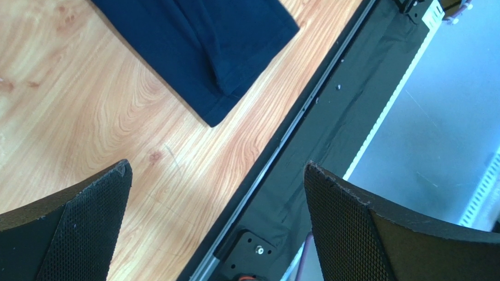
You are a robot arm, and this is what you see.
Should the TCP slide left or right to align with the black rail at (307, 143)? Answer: Right
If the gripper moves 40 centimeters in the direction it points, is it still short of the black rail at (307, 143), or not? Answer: Nope
